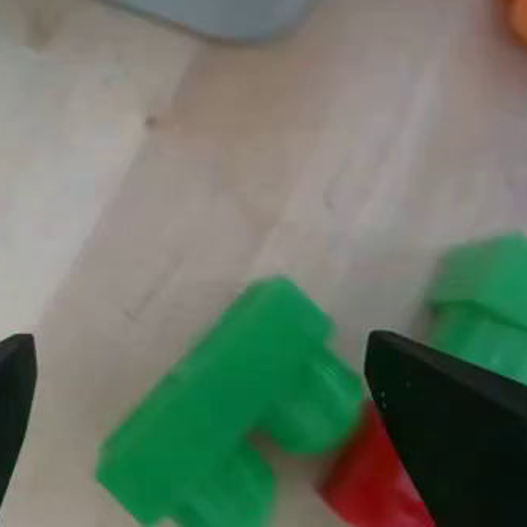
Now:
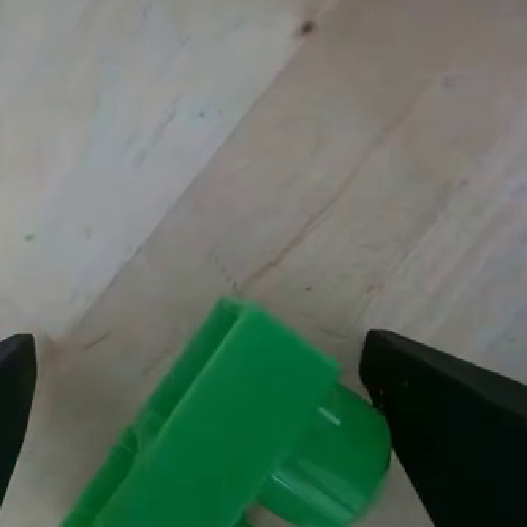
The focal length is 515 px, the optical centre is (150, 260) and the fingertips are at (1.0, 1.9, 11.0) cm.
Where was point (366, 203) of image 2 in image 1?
[215, 240]
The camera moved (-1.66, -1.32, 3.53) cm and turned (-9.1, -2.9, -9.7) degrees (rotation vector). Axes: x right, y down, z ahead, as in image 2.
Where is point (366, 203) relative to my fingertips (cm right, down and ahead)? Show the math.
In image 1: (215, 240)
Lens distortion: small
Without the rotation = (215, 240) rotated by (9.1, 2.9, 9.7) degrees = (253, 171)
Disparity in x = 253 - 366 = -113 px
Pixels from centre = 253 - 150 = 103 px
Depth = (focal length × move right - pixels from centre × move ahead) / disparity = (515 × (-1.66) - 103 × 3.53) / (-113) = (-854.9 - 363.59) / (-113) = -1218.49 / (-113) = 10.8 cm
Right of the camera = (x - centre x) × depth / focal length = (366 - 150) × 10.8 / 515 = 4.5 cm
Down from the camera = (y - centre y) × depth / focal length = (203 - 260) × 10.8 / 515 = -1.2 cm
Offset = (right, down, depth) - fingertips = (4.5, -1.2, 10.8) - (1.0, 1.9, 11.0) = (3.5, -3.1, -0.2) cm
Between the fingers? no
